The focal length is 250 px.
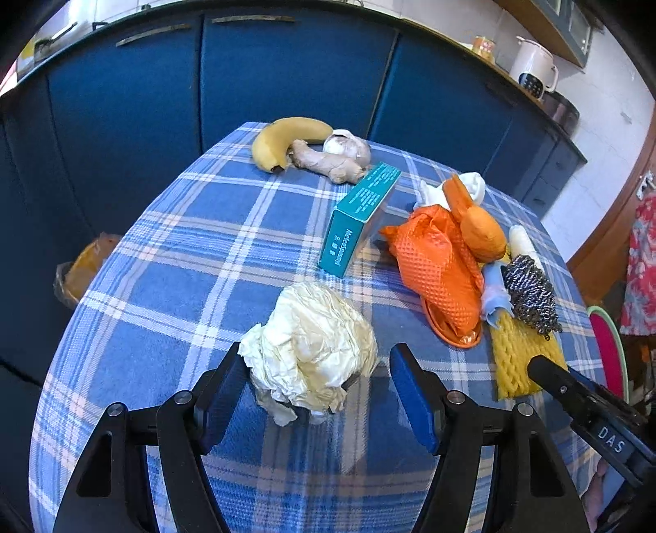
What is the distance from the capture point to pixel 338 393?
101mm

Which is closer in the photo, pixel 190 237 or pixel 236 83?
pixel 190 237

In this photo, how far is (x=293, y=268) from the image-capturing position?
0.539 ft

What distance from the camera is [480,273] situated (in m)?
0.151

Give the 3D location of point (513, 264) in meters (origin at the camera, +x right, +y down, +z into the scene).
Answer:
(0.147, -0.012, 0.153)

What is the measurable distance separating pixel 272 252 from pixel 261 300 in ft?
0.129

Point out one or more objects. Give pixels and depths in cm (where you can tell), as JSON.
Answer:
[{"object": "tabletop", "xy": [172, 254], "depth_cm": 15.3}, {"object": "lined bin", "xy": [82, 270]}]

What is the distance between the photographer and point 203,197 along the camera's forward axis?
195 millimetres

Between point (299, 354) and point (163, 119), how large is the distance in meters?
0.539

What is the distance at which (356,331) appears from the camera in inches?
4.14

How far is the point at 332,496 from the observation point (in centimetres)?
8.6

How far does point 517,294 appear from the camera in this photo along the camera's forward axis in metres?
0.144

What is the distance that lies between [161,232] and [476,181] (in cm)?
28.1

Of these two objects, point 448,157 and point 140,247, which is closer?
point 140,247

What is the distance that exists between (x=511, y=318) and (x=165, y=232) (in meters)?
0.268

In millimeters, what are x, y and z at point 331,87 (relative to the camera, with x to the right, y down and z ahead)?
(19, -394, 409)

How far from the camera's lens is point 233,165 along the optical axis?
0.770 feet

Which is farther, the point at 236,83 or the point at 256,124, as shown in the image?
the point at 236,83
